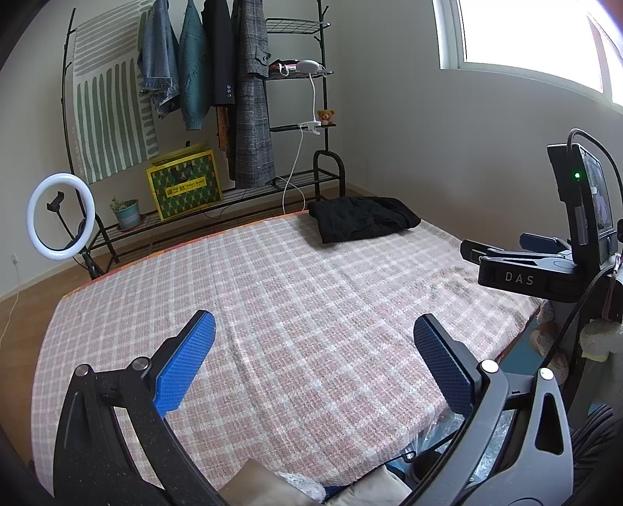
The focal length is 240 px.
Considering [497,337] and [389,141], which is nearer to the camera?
[497,337]

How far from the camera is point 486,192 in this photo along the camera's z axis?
34.97 inches

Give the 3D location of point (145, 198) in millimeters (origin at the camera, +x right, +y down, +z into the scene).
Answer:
(-964, -276, 1123)

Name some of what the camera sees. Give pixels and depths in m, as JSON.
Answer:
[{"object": "folded black garment", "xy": [361, 222], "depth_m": 0.602}, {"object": "checked bed", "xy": [295, 295], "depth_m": 0.439}]

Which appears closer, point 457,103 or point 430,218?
point 457,103

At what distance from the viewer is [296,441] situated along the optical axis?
0.212 m

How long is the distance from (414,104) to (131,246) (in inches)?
75.90

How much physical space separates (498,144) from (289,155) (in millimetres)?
1323

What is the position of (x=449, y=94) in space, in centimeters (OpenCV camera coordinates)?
(68.2, -75.1, 86.0)

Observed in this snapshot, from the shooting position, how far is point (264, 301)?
428mm

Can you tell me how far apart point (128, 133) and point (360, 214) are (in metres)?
1.095

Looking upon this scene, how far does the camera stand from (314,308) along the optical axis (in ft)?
1.343

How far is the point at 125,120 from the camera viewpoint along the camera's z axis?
2.438 feet

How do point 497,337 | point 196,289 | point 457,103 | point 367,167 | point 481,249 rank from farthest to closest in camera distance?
point 367,167
point 457,103
point 196,289
point 497,337
point 481,249

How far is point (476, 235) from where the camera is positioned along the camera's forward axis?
1011mm

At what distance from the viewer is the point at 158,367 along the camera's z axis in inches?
2.39

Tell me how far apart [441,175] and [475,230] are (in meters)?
0.345

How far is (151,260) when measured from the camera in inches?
22.53
